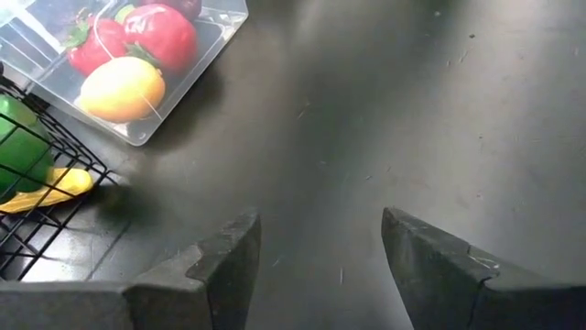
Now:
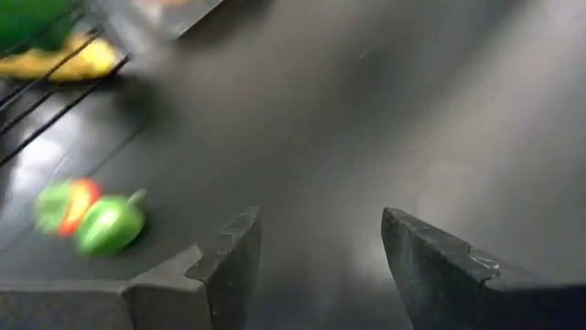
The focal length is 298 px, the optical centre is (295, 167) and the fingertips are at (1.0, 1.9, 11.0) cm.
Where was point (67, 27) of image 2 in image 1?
[48, 164]
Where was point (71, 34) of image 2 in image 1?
[53, 168]
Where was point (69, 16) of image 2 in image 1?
[48, 154]
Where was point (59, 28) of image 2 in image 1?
[40, 167]
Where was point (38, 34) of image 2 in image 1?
[23, 176]
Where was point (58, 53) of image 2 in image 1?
[42, 188]
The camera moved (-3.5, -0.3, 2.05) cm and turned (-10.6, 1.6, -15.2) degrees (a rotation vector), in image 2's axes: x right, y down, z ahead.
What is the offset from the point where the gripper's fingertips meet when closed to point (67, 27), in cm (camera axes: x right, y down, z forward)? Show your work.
Match in image 1: (48, 164)
Lens distortion: small
With the camera's turn undone = (48, 164) rotated by (10.6, -1.6, 15.2) degrees = (41, 37)
Disparity in x = 41 − 67 = -26 px
Pixels from centre = 41 − 295 = -254 px
Depth = (focal length × move right − pixels from centre × move ahead) ÷ disparity = (298 × (-3.5) − (-254) × 2.05) ÷ (-26) = (-1043 − (-520.7)) ÷ (-26) = -522.3 ÷ (-26) = 20.1 cm
Right of the camera ≈ -15.7 cm
Down from the camera ≈ -9.5 cm
From the fingertips = (right, down, depth) − fingertips = (-15.7, -9.5, 20.1) − (1.0, 1.9, 11.0) = (-16.7, -11.4, 9.1) cm
Between the fingers? no
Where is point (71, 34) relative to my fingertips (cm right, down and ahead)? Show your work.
Match in image 1: (53, 168)
Lens distortion: small
With the camera's turn undone = (53, 168) rotated by (10.6, -1.6, 15.2) degrees = (46, 43)
Disparity in x = 46 − 71 = -25 px
Pixels from centre = 46 − 295 = -249 px
Depth = (focal length × move right − pixels from centre × move ahead) ÷ disparity = (298 × (-3.5) − (-249) × 2.05) ÷ (-25) = (-1043 − (-510.45)) ÷ (-25) = -532.55 ÷ (-25) = 21.3 cm
Right of the camera ≈ -16.3 cm
Down from the camera ≈ -9.6 cm
From the fingertips = (right, down, depth) − fingertips = (-16.3, -9.6, 21.3) − (1.0, 1.9, 11.0) = (-17.3, -11.5, 10.3) cm
Between the fingers? no
